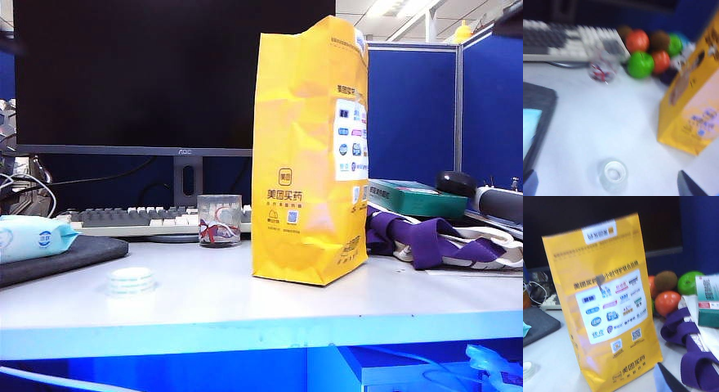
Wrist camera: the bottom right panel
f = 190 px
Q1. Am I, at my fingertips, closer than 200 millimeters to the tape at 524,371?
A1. No.

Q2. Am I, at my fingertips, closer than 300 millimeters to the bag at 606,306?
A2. Yes.

